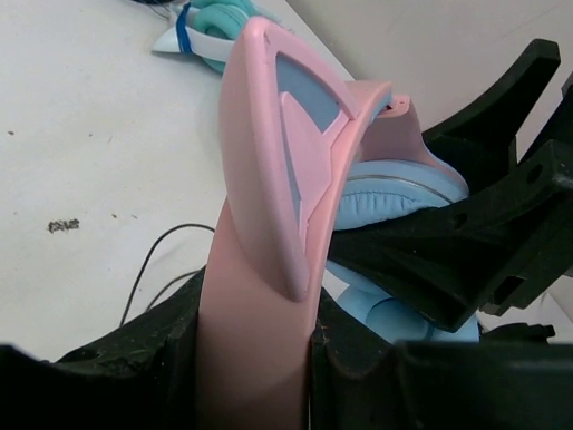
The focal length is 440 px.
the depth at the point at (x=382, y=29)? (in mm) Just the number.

720

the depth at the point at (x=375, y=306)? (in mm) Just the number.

242

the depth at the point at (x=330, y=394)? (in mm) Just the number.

32

